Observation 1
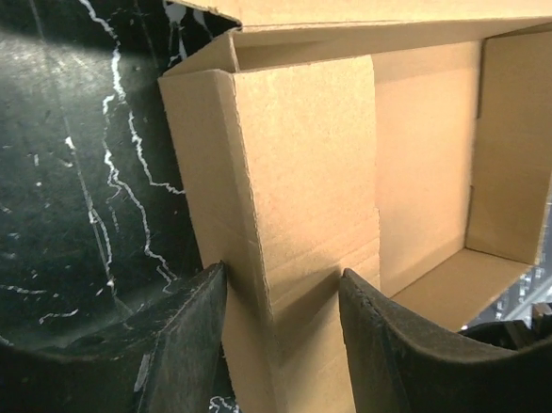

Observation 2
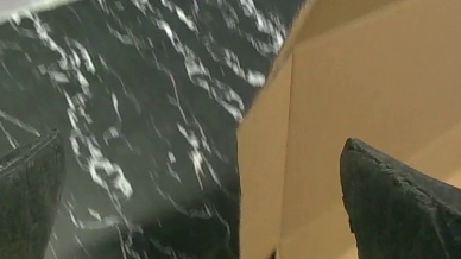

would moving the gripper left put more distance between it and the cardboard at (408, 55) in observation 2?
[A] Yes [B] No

A

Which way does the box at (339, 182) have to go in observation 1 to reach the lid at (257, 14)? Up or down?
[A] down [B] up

B

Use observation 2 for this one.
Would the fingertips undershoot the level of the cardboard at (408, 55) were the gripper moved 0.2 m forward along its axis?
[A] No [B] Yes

A

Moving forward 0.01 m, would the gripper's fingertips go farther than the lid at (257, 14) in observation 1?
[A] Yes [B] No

B

